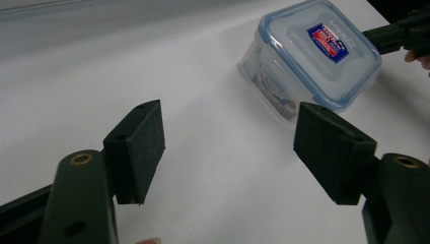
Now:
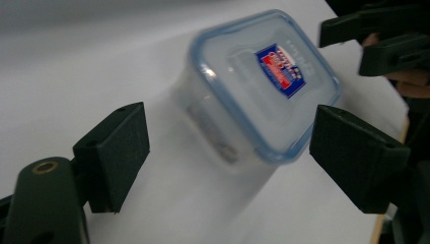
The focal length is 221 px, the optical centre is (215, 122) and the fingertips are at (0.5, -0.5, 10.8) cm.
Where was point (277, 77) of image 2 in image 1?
[325, 48]
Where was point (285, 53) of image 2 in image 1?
[329, 30]
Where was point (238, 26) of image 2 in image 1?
[293, 10]
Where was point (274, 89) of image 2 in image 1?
[324, 56]
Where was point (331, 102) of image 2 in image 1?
[371, 69]
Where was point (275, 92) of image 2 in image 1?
[325, 58]
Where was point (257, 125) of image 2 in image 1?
[315, 80]
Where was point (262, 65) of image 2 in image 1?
[313, 39]
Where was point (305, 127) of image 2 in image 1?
[352, 85]
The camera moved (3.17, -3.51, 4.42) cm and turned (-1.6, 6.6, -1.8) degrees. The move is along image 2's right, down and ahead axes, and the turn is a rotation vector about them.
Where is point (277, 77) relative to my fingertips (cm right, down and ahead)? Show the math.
Match in image 1: (325, 48)
Lens distortion: small
Corrected for the turn = (325, 48) rotated by (1.6, -6.6, 1.8) degrees = (298, 48)
Parallax in y = 48 - 77 = -29 px
Pixels from centre = 48 - 122 = -74 px
Depth = (focal length * move down - pixels from centre * move ahead) / parallax = (221 * (-3.51) - (-74) * 4.42) / (-29) = (-775.71 - (-327.08)) / (-29) = -448.63 / (-29) = 15.5 cm
Right of the camera = (x - centre x) * depth / focal length = (277 - 215) * 15.5 / 221 = 4.3 cm
Down from the camera = (y - centre y) * depth / focal length = (77 - 122) * 15.5 / 221 = -3.2 cm
From the fingertips = (right, down, depth) - fingertips = (4.3, -3.2, 15.5) - (0.5, -0.5, 10.8) = (3.8, -2.7, 4.7) cm
Would closing now pinch that exact spot? no
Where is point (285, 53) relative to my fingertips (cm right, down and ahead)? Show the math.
Match in image 1: (329, 30)
Lens distortion: small
Corrected for the turn = (329, 30) rotated by (1.6, -6.6, 1.8) degrees = (302, 31)
Parallax in y = 31 - 53 = -22 px
Pixels from centre = 31 - 122 = -91 px
Depth = (focal length * move down - pixels from centre * move ahead) / parallax = (221 * (-3.51) - (-91) * 4.42) / (-22) = (-775.71 - (-402.22)) / (-22) = -373.49 / (-22) = 17.0 cm
Right of the camera = (x - centre x) * depth / focal length = (285 - 215) * 17.0 / 221 = 5.4 cm
Down from the camera = (y - centre y) * depth / focal length = (53 - 122) * 17.0 / 221 = -5.3 cm
From the fingertips = (right, down, depth) - fingertips = (5.4, -5.3, 17.0) - (0.5, -0.5, 10.8) = (4.9, -4.8, 6.2) cm
Would closing now pinch that exact spot? no
